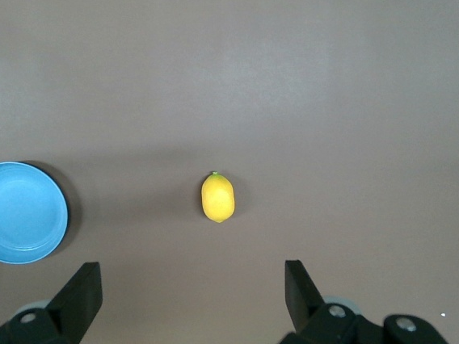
- Which object is smaller, the lemon or the blue plate at (12, 206), in terms of real physical size?
- The lemon.
- Does the blue plate at (12, 206) have to move left or right to be centred horizontally in the picture?
- Right.
- For the lemon, the stationary target, which direction must the blue plate at (12, 206) be moved horizontally in the image?
- Right.
